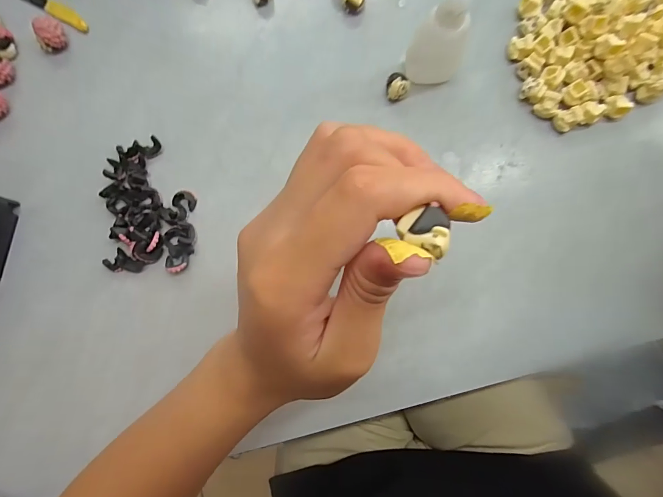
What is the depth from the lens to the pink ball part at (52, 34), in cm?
25.1
